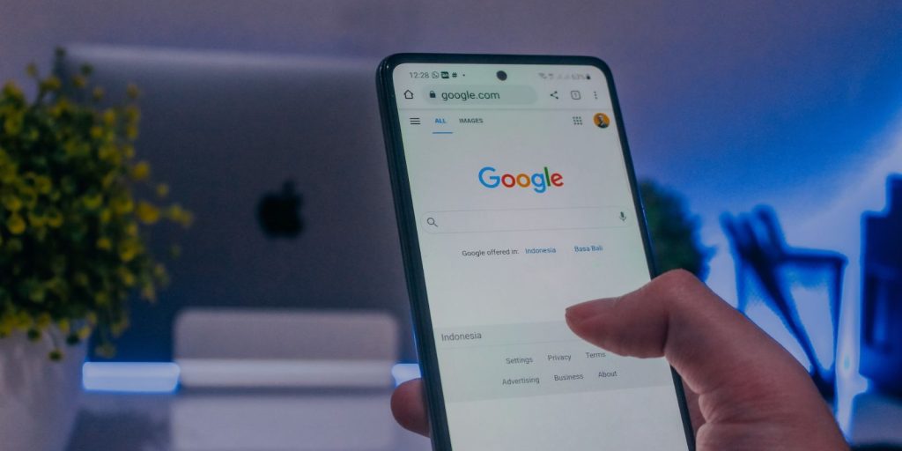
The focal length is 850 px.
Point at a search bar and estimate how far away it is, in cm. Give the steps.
Pixel: (525, 219)
Endpoints: (420, 223), (632, 218)
Size in the image = sqrt((632 - 420)^2 + (223 - 218)^2) = 212 px
Physical size: about 6.7 cm
Depth = focal length * physical size / size in the image = 850 * 6.7 / 212 = 26.9 cm
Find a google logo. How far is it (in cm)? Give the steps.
Pixel: (521, 180)
Endpoints: (479, 178), (563, 181)
Size in the image = sqrt((563 - 479)^2 + (181 - 178)^2) = 84 px
Physical size: about 2.7 cm
Depth = focal length * physical size / size in the image = 850 * 2.7 / 84 = 27.3 cm
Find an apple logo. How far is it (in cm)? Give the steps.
Pixel: (280, 212)
Endpoints: (278, 237), (286, 181)
Size in the image = sqrt((286 - 278)^2 + (237 - 181)^2) = 57 px
Physical size: about 3.9 cm
Depth = focal length * physical size / size in the image = 850 * 3.9 / 57 = 58.2 cm
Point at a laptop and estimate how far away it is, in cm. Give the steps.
Pixel: (261, 186)
Endpoints: (139, 48), (402, 359)
Size in the image = sqrt((402 - 139)^2 + (359 - 48)^2) = 407 px
Physical size: about 27.6 cm
Depth = focal length * physical size / size in the image = 850 * 27.6 / 407 = 57.6 cm
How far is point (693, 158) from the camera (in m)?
0.680
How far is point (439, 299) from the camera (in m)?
0.258
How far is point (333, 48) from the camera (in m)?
0.598
